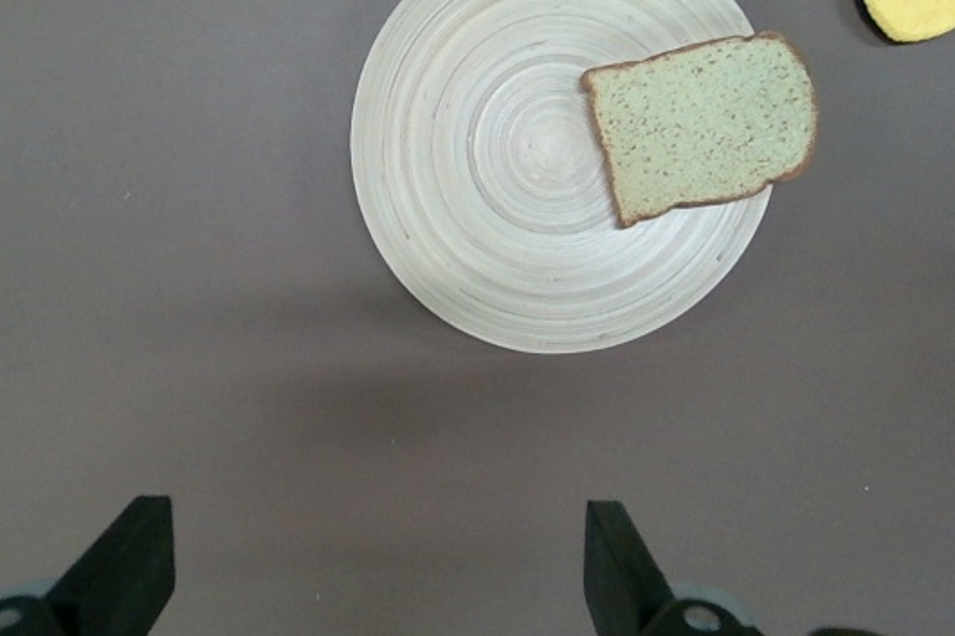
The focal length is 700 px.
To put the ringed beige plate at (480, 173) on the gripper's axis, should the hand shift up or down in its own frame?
up
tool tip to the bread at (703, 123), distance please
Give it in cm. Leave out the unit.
40.0
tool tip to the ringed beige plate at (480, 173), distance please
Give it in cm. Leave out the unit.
37.3
